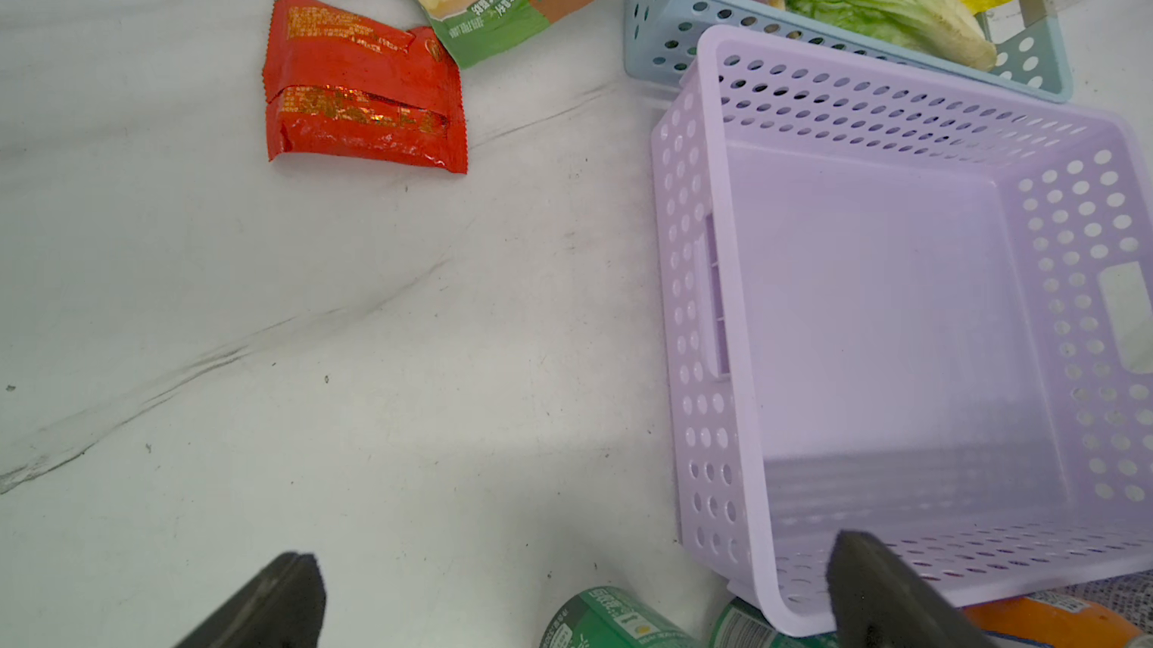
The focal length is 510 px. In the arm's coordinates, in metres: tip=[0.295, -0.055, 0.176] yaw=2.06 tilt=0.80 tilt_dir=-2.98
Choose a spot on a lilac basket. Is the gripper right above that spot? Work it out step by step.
Lilac basket: at (937, 368)
Where the gripper would land: (432, 488)
Error right in the picture ≈ 0.340 m
Error up in the picture ≈ 0.064 m
Picture right, in the arm's axes = (cos(yaw), sin(yaw)) = (cos(2.06), sin(2.06)) = (-0.470, 0.883)
Picture up, in the arm's axes = (-sin(yaw), cos(yaw)) = (-0.883, -0.470)
Move = error right × picture right + error up × picture up = 0.340 × (-0.470, 0.883) + 0.064 × (-0.883, -0.470) = (-0.216, 0.270) m
Goal = tip + move = (0.295, -0.055) + (-0.216, 0.270) = (0.079, 0.215) m
Distance to move = √((-0.216)² + 0.270²) = 0.346 m
Lined up (within 0.02 m)? 0.346 ≥ 0.02, so no
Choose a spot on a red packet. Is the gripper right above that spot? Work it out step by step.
Red packet: at (362, 84)
Where the gripper would land: (432, 488)
Error right in the picture ≈ -0.048 m
Error up in the picture ≈ 0.180 m
Picture right, in the arm's axes = (cos(yaw), sin(yaw)) = (cos(2.06), sin(2.06)) = (-0.470, 0.883)
Picture up, in the arm's axes = (-sin(yaw), cos(yaw)) = (-0.883, -0.470)
Move = error right × picture right + error up × picture up = -0.048 × (-0.470, 0.883) + 0.180 × (-0.883, -0.470) = (-0.136, -0.127) m
Goal = tip + move = (0.295, -0.055) + (-0.136, -0.127) = (0.159, -0.182) m
Distance to move = √((-0.136)² + (-0.127)²) = 0.186 m
Lined up (within 0.02 m)? 0.186 ≥ 0.02, so no
